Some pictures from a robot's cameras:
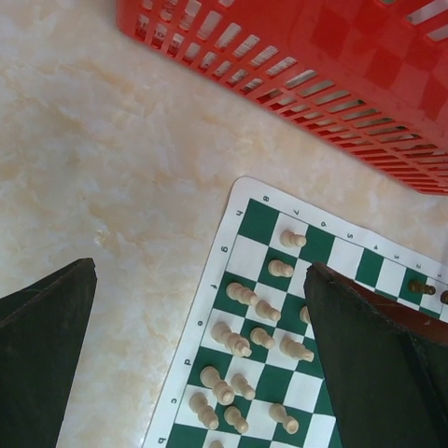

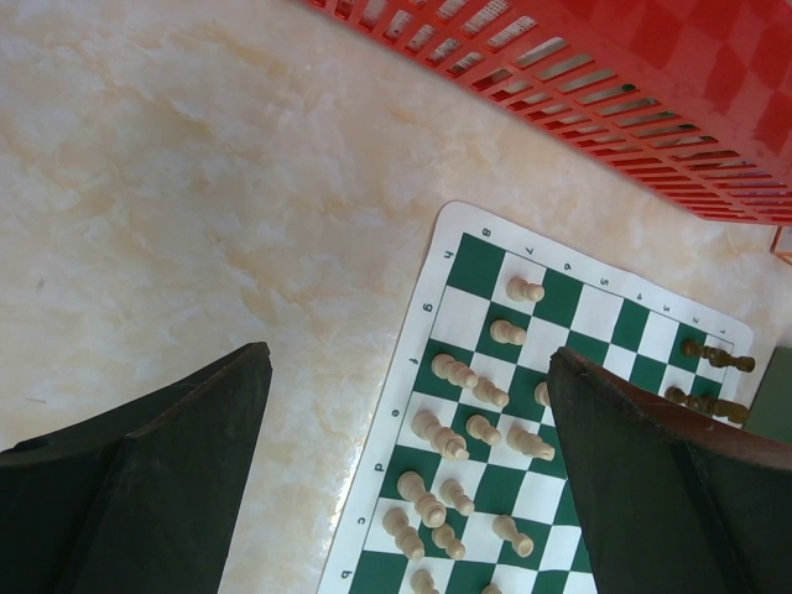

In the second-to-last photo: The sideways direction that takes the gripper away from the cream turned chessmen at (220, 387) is left.
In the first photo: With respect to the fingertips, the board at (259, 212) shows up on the right side of the frame.
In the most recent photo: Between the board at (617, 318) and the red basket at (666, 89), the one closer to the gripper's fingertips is the red basket.
